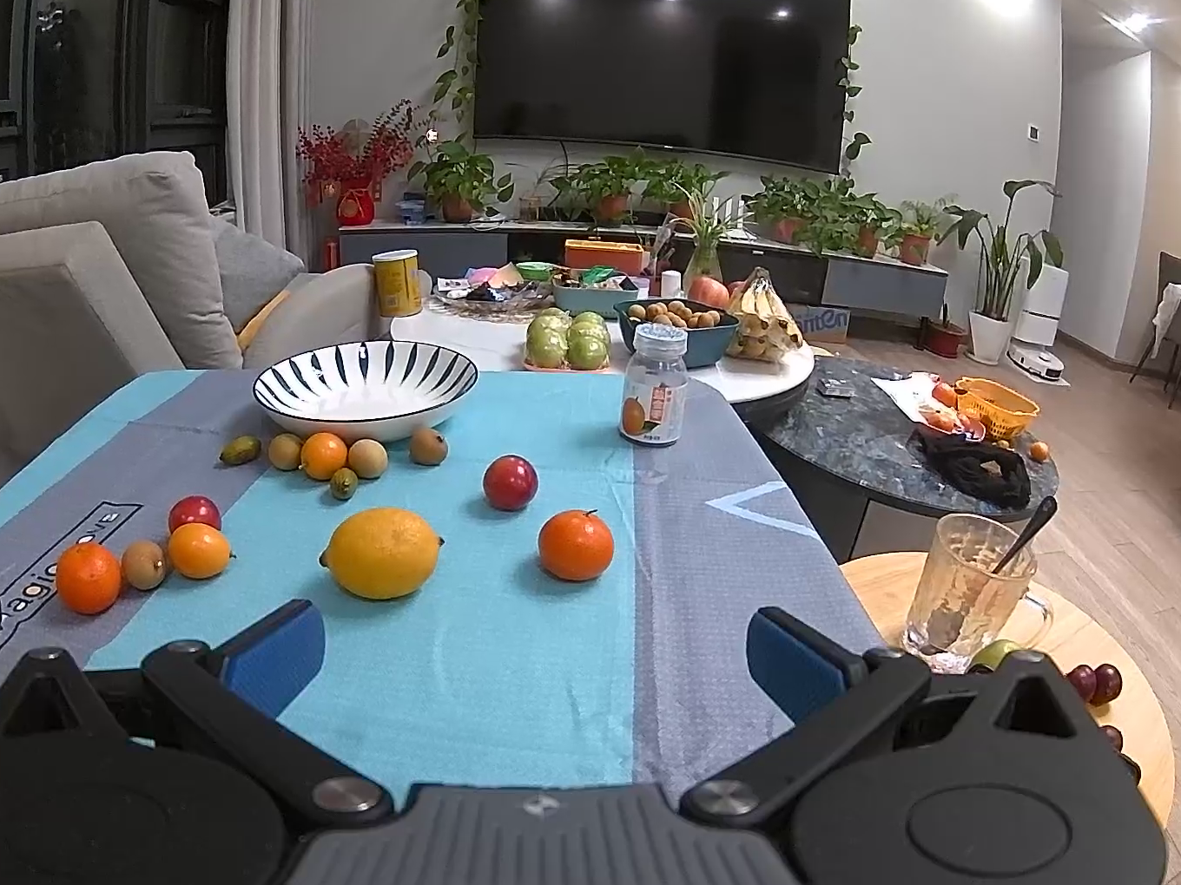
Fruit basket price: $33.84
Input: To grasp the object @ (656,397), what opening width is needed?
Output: 0.046m
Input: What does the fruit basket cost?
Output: $33.84
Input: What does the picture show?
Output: A gripper faces a cloth-covered table with assorted fruit, a striped bowl and a small jar, in a living room with a TV and potted plants.
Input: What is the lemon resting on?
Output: A blue and grey tablecloth
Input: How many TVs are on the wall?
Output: There is one TV on the wall.
